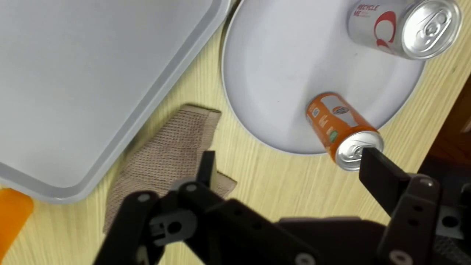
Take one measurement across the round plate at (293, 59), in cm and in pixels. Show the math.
True size ~ 26.6 cm
Edges: (222, 77), (419, 77)
Size in the image = 419 - 222 = 197 px
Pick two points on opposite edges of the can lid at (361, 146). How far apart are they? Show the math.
True size ~ 5.3 cm
Edges: (338, 165), (378, 133)
Size in the image = sqrt((378 - 338)**2 + (165 - 133)**2) = 51 px
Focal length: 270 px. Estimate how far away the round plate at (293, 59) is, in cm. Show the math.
Distance from the camera = focal length * true size / size in the image = 270 * 26.6 / 197 = 36.5 cm
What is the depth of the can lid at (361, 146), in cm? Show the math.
Distance from the camera = focal length * true size / size in the image = 270 * 5.3 / 51 = 28.1 cm
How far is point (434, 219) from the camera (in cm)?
8.4
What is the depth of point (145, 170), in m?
0.360
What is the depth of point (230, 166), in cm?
41.9
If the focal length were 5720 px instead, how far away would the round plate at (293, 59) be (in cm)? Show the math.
Distance from the camera = focal length * true size / size in the image = 5720 * 26.6 / 197 = 772.3 cm
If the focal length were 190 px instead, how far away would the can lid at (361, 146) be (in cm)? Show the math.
Distance from the camera = focal length * true size / size in the image = 190 * 5.3 / 51 = 19.7 cm
